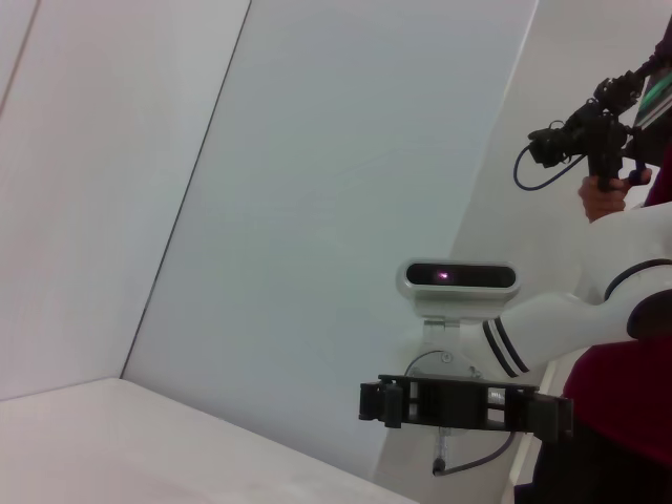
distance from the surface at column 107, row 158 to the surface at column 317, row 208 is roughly 309 millimeters
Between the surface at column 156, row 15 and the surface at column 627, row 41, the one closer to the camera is the surface at column 156, row 15.
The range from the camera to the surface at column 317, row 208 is 945 millimeters.
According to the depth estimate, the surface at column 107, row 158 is 761 millimeters from the camera.
